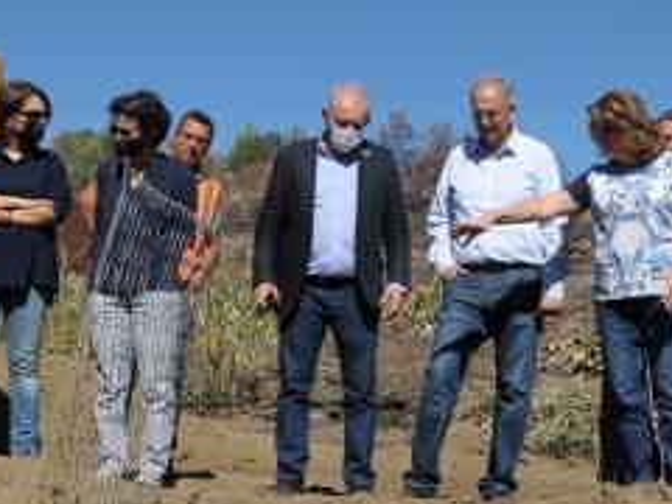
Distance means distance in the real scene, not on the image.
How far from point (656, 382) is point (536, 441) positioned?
15.4ft

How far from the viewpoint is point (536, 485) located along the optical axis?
7.72 metres

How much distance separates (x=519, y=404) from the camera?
5.65 m

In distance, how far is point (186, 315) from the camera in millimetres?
6013

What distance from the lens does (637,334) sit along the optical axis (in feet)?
18.1

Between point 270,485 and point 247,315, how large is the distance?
5383 millimetres

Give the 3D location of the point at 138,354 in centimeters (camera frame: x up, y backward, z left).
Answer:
(-38, -593, 73)

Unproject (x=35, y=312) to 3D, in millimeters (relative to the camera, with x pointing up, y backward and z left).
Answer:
(-225, -5906, 1112)

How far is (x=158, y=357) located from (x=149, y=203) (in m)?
0.57

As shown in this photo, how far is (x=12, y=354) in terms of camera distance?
5.91 meters

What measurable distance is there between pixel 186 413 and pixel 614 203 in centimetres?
581

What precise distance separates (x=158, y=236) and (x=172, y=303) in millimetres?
260

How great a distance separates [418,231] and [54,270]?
13682mm

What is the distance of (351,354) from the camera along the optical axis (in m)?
5.85

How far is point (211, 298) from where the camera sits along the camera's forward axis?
473 inches

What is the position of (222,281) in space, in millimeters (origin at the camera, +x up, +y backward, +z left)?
(-235, -12563, 893)

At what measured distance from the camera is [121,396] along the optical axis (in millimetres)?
5862

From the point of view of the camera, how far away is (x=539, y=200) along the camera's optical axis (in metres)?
5.61
